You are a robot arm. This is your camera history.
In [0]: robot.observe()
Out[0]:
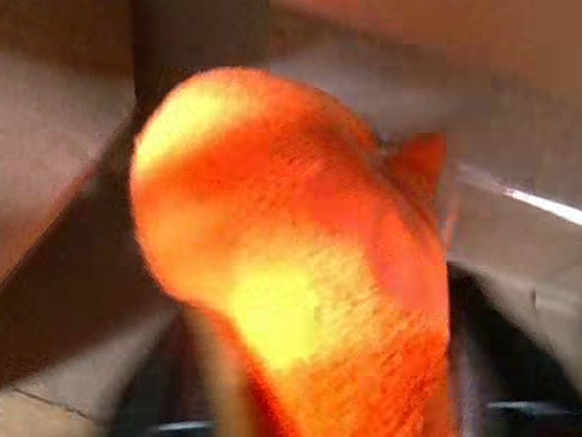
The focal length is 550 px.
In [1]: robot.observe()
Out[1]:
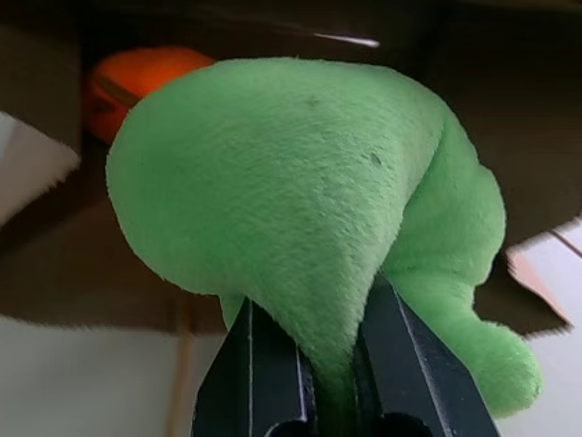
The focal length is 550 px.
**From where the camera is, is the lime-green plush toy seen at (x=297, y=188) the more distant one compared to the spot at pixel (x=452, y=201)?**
nope

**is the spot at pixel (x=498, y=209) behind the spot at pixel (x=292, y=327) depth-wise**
yep

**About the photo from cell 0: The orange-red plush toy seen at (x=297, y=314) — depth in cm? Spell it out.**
seven centimetres

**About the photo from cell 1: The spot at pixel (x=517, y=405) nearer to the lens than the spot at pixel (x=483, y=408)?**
nope

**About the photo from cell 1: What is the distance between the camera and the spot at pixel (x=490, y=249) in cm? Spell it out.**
thirteen centimetres

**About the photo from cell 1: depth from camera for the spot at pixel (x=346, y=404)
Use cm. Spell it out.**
seven centimetres

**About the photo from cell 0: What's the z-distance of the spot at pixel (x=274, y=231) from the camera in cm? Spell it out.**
eight centimetres

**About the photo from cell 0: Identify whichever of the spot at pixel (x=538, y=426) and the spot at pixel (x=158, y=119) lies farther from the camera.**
the spot at pixel (x=158, y=119)

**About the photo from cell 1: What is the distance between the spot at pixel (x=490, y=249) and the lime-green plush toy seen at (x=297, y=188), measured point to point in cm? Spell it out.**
seven centimetres

